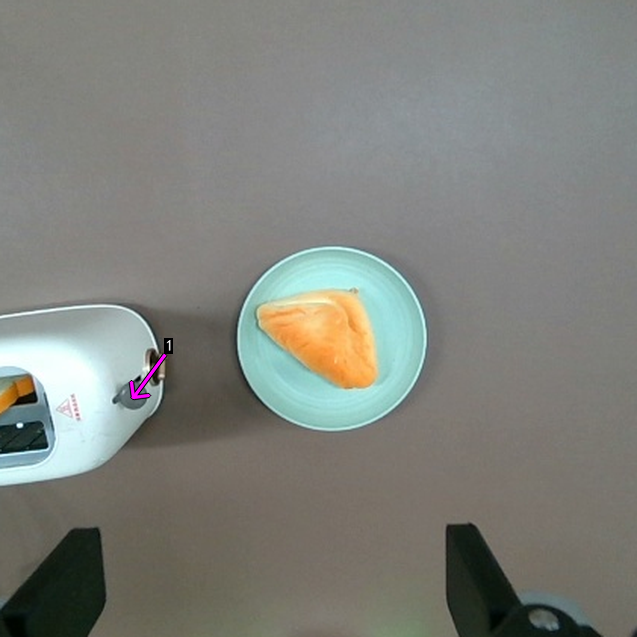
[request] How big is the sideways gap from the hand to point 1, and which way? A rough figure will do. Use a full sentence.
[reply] The lateral shift required before the jaws line up with point 1 is 6 inches to the left.
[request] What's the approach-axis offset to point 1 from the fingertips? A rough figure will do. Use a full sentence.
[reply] Along the gripper's pointing direction, point 1 lies ahead of the fingertips by 13 inches.
